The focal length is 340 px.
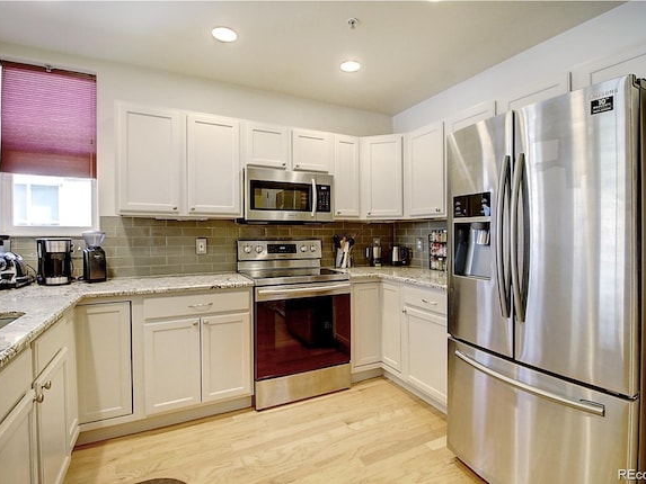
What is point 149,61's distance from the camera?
2.59 meters

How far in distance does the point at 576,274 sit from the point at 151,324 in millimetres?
2255

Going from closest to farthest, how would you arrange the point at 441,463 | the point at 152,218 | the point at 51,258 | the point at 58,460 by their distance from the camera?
the point at 58,460
the point at 441,463
the point at 51,258
the point at 152,218

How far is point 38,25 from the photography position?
2.15 m

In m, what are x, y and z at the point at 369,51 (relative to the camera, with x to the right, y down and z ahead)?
(0.33, -1.34, 2.39)

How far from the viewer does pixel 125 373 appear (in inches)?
83.1

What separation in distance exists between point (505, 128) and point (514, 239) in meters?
0.51

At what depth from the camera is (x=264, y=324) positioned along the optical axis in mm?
2434

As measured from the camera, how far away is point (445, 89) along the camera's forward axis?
3048 mm

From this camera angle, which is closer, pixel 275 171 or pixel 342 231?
pixel 275 171

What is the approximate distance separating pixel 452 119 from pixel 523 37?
2.13 feet

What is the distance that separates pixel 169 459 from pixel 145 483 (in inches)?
7.6

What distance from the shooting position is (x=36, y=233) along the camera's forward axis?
8.02ft

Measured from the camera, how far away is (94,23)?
212 centimetres

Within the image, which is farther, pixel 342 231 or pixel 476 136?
pixel 342 231

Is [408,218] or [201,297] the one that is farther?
[408,218]

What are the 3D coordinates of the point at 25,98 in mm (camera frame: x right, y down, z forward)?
(-2071, -1002, 2429)

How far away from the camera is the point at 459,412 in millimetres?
1819

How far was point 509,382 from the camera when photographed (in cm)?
154

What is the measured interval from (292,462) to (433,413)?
3.46 ft

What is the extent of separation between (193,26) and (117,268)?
1.77m

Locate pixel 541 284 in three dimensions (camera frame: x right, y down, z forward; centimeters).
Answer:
(91, 18, 140)

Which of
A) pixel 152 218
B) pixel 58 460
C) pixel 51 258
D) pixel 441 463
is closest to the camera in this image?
pixel 58 460
